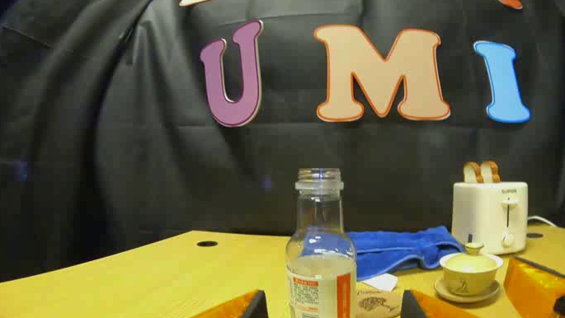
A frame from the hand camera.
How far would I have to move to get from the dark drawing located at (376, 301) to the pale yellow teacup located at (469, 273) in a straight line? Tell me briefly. ~5.3 in
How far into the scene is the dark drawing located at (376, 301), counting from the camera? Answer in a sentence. I'd say 11.4 in.
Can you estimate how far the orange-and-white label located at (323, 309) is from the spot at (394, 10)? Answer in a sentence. It comes to 33.5 in.
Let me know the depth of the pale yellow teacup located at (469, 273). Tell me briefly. 9.0 in.
